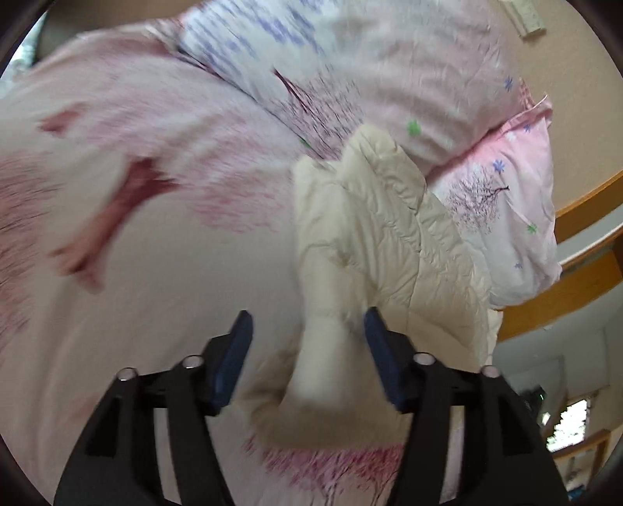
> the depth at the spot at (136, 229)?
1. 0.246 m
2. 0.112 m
2
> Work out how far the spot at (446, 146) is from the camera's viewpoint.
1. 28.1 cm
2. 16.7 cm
1
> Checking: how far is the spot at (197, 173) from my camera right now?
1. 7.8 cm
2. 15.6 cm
2
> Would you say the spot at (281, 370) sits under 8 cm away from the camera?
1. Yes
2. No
2
